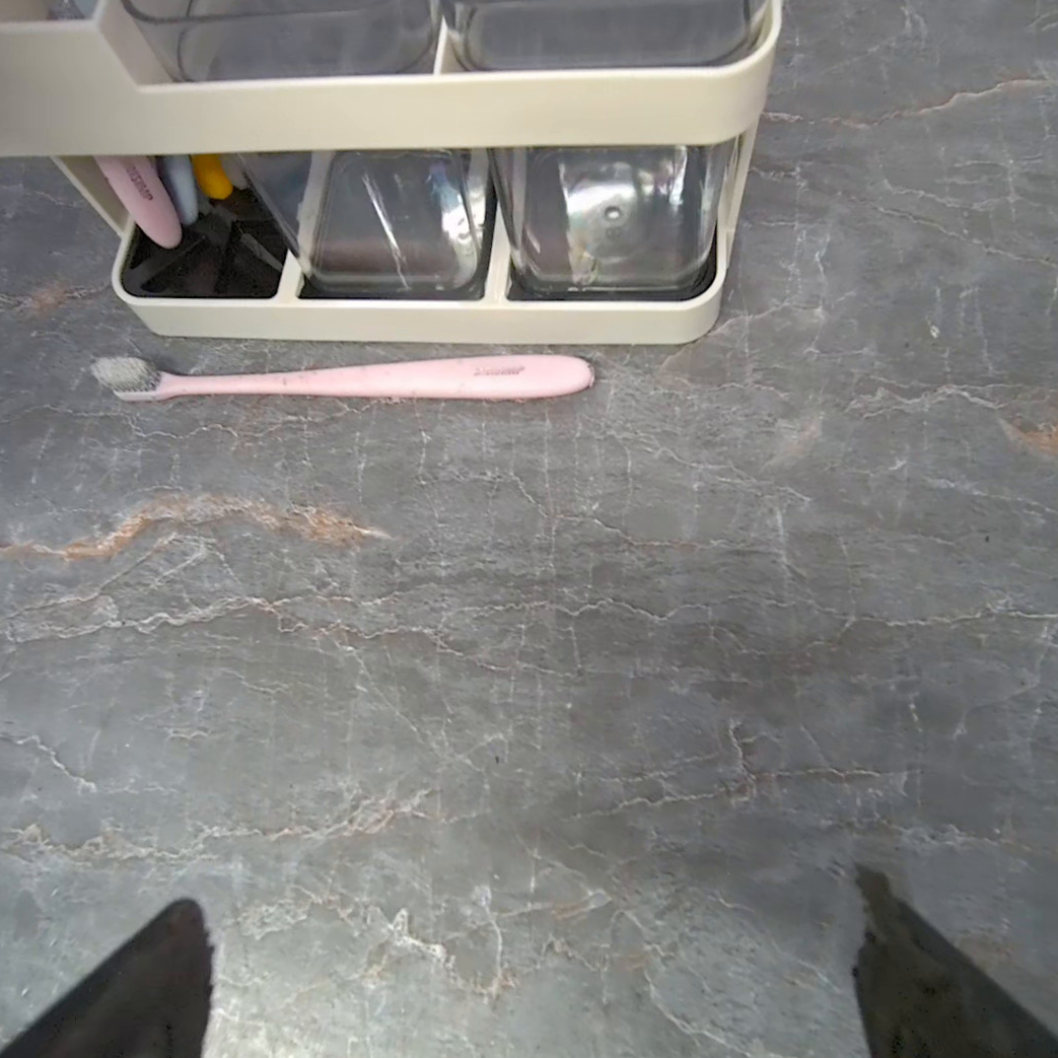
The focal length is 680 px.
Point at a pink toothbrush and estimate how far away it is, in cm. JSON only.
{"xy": [493, 377], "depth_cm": 24.1}
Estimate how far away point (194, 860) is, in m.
0.213
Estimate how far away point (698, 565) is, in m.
0.223
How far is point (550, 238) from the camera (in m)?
0.224
